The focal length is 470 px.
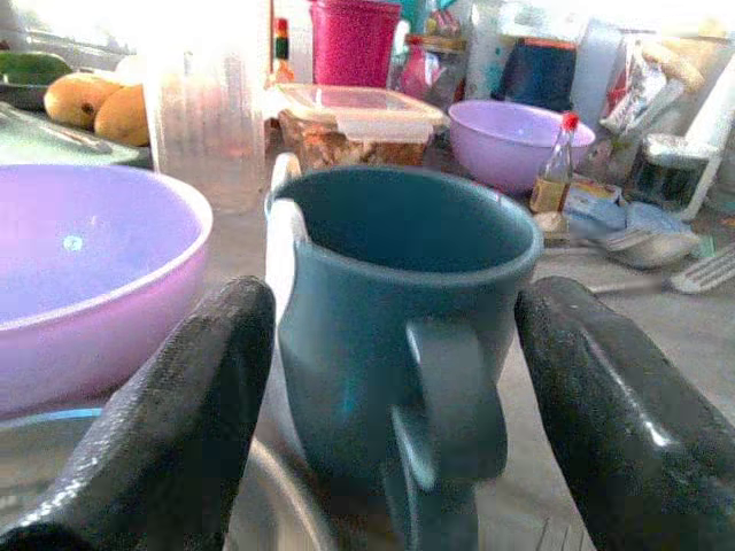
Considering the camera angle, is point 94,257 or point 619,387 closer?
point 619,387

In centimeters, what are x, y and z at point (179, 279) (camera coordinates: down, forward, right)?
(0.4, 16.3, -6.5)

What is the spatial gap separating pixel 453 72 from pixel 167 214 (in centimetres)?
43.5

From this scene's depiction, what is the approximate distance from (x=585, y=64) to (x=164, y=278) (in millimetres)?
499

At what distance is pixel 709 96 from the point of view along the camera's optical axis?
0.42 metres

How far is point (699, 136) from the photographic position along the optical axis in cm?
41.3

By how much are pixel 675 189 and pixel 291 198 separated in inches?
15.03

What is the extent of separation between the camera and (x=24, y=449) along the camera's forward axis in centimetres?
12.9

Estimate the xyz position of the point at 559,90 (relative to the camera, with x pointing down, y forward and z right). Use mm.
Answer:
(-191, 496, 209)

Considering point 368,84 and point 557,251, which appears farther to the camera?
point 368,84

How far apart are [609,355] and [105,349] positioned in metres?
0.15

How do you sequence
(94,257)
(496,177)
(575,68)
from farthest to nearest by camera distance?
(575,68) > (496,177) > (94,257)

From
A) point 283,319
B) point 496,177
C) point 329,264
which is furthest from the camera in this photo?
point 496,177

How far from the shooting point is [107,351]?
5.96 inches

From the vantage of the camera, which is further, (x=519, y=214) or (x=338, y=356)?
(x=519, y=214)

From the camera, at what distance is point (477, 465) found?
0.08 meters

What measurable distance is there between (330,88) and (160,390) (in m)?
0.43

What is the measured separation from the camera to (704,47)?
1.363 ft

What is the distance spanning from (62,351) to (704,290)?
334 millimetres

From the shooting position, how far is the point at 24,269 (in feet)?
0.68

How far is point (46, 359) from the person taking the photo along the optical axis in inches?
5.38

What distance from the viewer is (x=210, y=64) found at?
0.29 m

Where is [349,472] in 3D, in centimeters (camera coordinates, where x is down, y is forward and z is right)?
(5.9, 13.4, -0.4)
